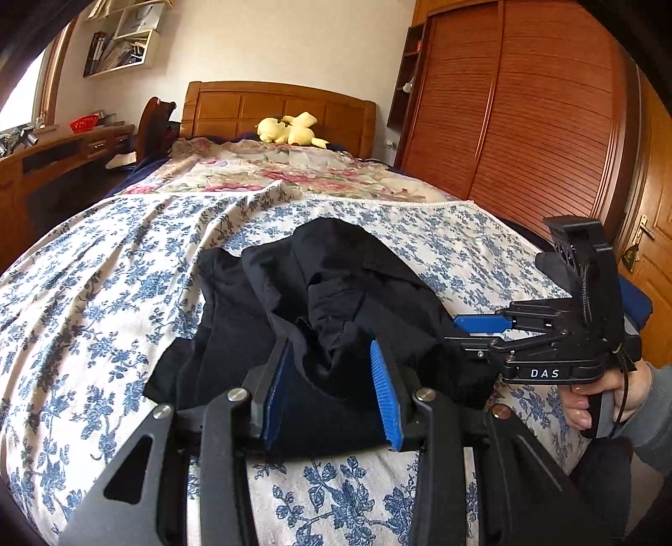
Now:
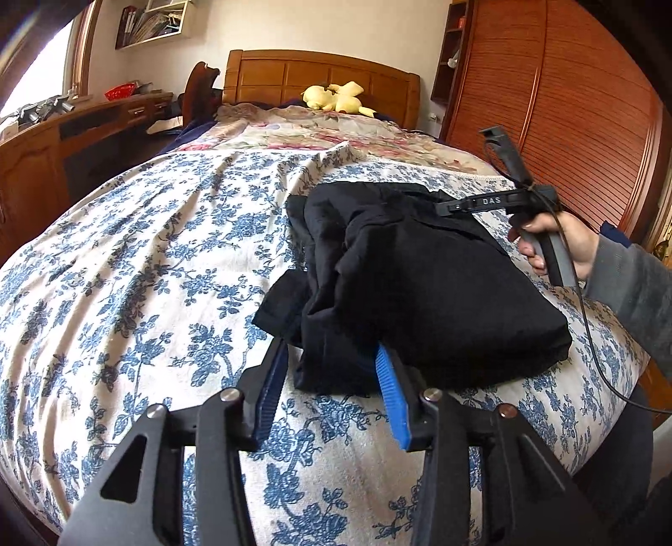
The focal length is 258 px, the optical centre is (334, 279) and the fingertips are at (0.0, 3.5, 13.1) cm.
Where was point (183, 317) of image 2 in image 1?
[84, 379]
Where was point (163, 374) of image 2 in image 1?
[65, 426]
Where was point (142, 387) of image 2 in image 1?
[53, 433]
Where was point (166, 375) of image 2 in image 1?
[67, 427]
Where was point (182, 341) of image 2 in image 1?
[81, 400]
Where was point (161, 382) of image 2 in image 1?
[63, 432]
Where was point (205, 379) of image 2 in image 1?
[90, 434]
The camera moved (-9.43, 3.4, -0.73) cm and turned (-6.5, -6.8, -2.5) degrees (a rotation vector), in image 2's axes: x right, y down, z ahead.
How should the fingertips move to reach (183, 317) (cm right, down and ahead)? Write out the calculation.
In image 1: (84, 379)
Lens distortion: too large to triangulate
Estimated depth ≈ 17.9 cm
Right of the camera ≈ -12.0 cm
Down from the camera ≈ 3.0 cm
From the fingertips = (right, down, depth) − fingertips = (-12.0, 3.0, 17.9) − (0.0, 3.5, 13.1) = (-12.0, -0.5, 4.8) cm
Between the fingers? no
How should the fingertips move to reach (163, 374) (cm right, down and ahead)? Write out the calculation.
In image 1: (65, 426)
Lens distortion: too large to triangulate
Estimated depth ≈ 13.4 cm
Right of the camera ≈ -11.2 cm
Down from the camera ≈ 6.2 cm
From the fingertips = (right, down, depth) − fingertips = (-11.2, 6.2, 13.4) − (0.0, 3.5, 13.1) = (-11.2, 2.7, 0.3) cm
Between the fingers? no
